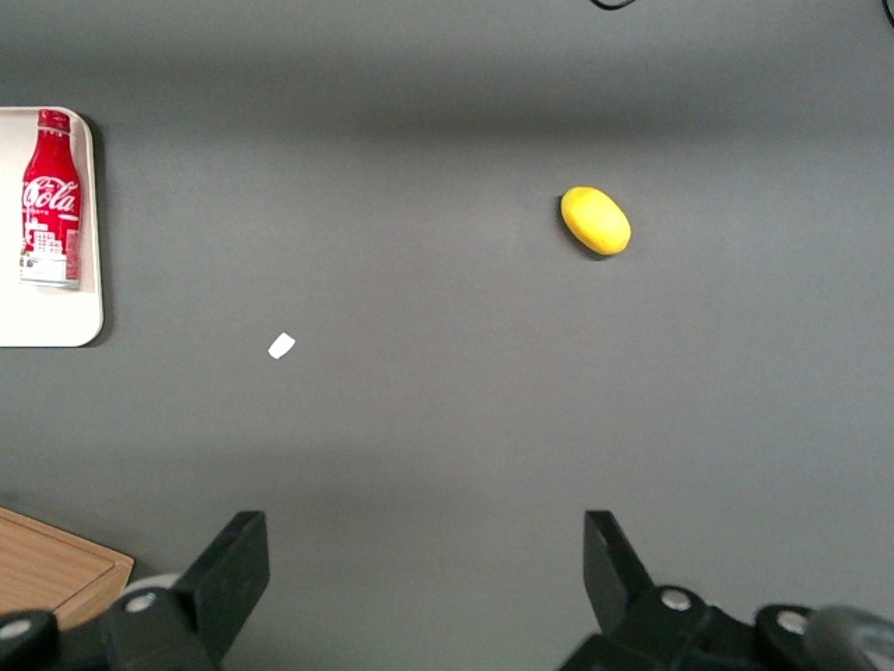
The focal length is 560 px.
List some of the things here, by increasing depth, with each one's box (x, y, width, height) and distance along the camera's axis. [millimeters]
- yellow lemon: [562, 186, 69, 70], 533 mm
- small white rectangular piece: [268, 333, 28, 26], 583 mm

